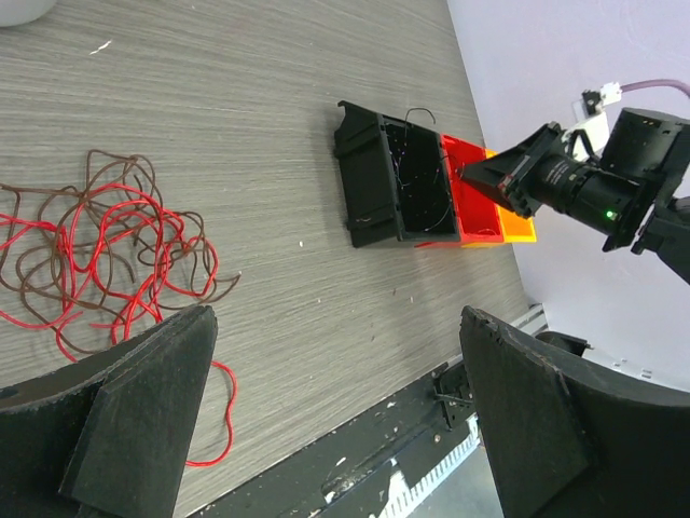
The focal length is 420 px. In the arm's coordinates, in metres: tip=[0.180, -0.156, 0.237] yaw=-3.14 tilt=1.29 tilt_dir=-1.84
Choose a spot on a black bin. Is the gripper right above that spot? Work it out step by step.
Black bin: pixel (382, 151)
Where the gripper would land: (127, 355)
Error right in the image ≈ 0.199 m
Error up in the image ≈ 0.219 m
Image right, in the arm's axes = (cos(yaw), sin(yaw)) = (cos(-3.14), sin(-3.14)) = (-1.000, -0.002)
Image up, in the arm's axes = (-sin(yaw), cos(yaw)) = (0.002, -1.000)
Move = error right · image right + error up · image up = 0.199 · (-1.000, -0.002) + 0.219 · (0.002, -1.000) = (-0.199, -0.219) m
Goal = tip + move = (0.180, -0.156) + (-0.199, -0.219) = (-0.019, -0.375) m
Distance to move = √((-0.199)² + (-0.219)²) = 0.296 m
Lined up (within 0.02 m)? 0.296 ≥ 0.02, so no
